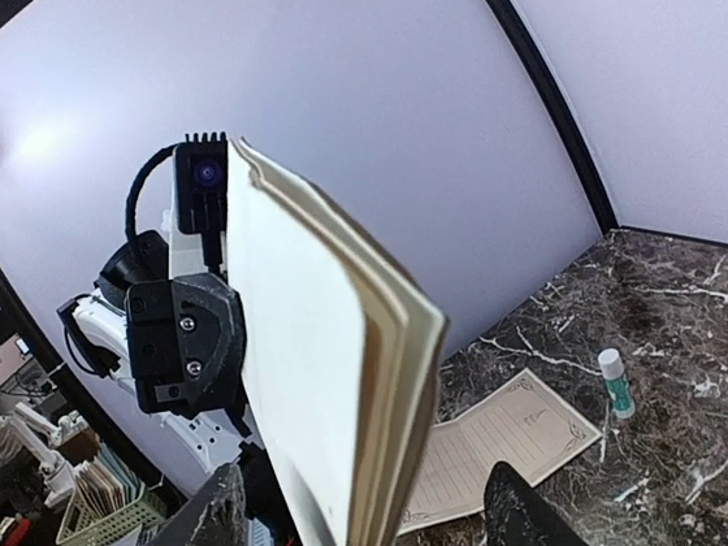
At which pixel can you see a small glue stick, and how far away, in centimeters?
[616,382], 40.1 centimeters

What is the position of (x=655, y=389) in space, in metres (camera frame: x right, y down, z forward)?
(0.333, 0.135, 0.424)

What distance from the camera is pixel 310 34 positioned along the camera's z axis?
64.1 centimetres

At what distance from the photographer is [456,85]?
2.328 feet

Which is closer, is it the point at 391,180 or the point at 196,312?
the point at 196,312

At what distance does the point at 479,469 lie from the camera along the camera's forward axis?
48.6 centimetres

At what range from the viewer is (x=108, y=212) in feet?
2.043

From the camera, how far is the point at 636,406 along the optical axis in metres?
0.423

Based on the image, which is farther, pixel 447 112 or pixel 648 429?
pixel 447 112

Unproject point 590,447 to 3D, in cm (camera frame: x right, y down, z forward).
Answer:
(24.6, 19.2, 41.8)

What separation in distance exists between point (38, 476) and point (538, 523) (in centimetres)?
355.6

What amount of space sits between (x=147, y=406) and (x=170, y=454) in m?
0.628

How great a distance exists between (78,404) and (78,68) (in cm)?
56.9

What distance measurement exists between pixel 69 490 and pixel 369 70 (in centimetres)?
131.2

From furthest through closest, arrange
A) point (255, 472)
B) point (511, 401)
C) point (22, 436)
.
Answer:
point (22, 436) > point (511, 401) > point (255, 472)

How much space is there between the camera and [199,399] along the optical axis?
18.8 cm

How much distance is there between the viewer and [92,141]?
596 millimetres

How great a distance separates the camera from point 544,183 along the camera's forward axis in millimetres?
781
